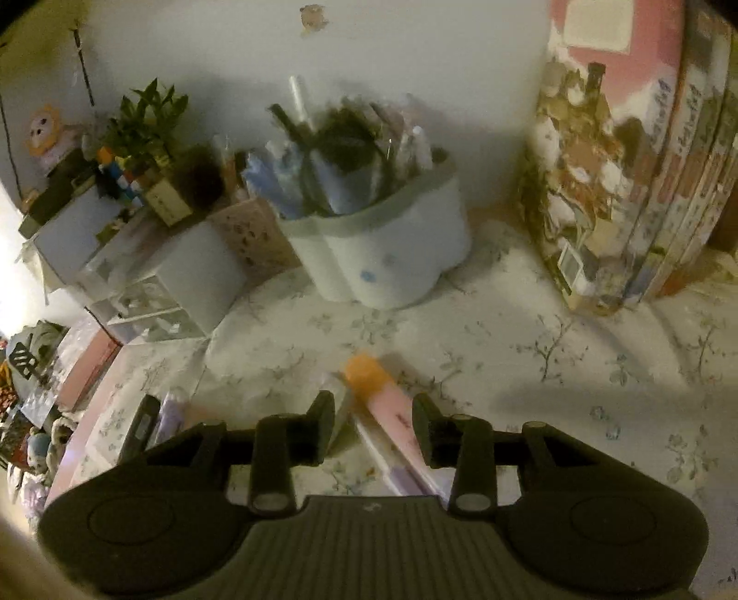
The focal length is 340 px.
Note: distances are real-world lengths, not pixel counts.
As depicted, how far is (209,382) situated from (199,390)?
13 mm

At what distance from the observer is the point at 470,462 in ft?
0.232

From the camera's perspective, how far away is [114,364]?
0.405 metres

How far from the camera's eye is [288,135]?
21.4 centimetres

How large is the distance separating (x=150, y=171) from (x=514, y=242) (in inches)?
15.25

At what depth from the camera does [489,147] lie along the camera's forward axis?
0.290 metres

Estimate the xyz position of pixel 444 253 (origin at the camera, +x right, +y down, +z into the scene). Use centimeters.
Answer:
(5.6, -5.2, 25.8)

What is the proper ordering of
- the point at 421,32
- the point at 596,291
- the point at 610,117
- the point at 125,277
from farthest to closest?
the point at 125,277
the point at 421,32
the point at 596,291
the point at 610,117

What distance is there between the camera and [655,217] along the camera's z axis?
0.455 feet

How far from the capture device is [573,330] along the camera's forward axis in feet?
0.641

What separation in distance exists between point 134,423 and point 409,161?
0.931 feet

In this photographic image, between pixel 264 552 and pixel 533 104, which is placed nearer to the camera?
pixel 264 552

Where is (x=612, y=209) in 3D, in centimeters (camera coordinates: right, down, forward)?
(13.4, -6.2, 15.0)

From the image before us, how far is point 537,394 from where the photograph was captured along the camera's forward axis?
180mm

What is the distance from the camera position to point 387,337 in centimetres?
25.6

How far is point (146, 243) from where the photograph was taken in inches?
13.23

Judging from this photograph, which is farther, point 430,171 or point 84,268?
point 84,268

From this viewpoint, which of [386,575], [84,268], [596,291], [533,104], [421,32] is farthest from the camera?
[84,268]

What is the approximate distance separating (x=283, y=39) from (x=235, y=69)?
0.064 metres

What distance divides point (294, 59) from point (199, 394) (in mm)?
334

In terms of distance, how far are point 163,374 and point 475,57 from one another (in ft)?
1.465

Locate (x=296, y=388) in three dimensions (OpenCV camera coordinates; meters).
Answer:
(-0.057, 0.051, 0.253)
